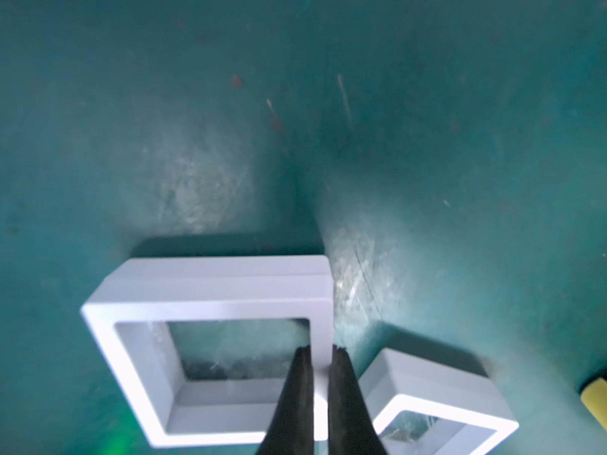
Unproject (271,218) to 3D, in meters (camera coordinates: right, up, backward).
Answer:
(-0.010, 0.003, -0.083)

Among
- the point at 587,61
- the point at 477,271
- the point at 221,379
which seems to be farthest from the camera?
the point at 221,379

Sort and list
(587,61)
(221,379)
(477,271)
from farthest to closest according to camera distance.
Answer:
1. (221,379)
2. (477,271)
3. (587,61)

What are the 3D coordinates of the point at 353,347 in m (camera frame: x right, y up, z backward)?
(0.022, -0.049, -0.110)

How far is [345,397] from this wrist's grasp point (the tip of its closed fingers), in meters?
0.027

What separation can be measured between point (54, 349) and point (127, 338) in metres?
0.044

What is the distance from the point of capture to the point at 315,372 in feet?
0.288

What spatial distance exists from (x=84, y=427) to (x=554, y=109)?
221 mm

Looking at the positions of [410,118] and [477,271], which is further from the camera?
[477,271]

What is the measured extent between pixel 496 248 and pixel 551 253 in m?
0.024

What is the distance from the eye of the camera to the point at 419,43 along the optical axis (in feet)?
0.203

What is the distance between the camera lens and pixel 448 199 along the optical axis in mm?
80

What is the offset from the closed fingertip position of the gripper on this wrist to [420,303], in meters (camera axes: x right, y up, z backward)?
(0.039, 0.020, -0.004)

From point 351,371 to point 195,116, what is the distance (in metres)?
0.083

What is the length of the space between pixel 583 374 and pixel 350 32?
188mm

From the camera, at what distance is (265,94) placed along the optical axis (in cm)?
6.8

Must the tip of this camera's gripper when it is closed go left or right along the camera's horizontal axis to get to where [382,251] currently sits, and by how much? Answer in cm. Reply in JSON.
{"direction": "right", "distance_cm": 2.1}

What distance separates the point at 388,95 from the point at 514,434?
7.85 inches

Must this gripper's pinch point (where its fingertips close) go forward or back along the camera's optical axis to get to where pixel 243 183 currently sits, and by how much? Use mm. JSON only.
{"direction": "back", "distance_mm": 18}

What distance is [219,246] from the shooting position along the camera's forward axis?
88 mm

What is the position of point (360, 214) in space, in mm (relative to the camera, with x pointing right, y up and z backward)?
(19, 4, -83)

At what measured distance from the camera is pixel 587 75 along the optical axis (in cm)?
6.4

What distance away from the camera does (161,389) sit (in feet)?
0.350

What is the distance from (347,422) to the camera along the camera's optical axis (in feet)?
0.205

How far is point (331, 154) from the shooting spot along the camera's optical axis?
0.074m

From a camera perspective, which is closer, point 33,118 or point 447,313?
point 33,118

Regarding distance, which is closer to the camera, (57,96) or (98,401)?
(57,96)
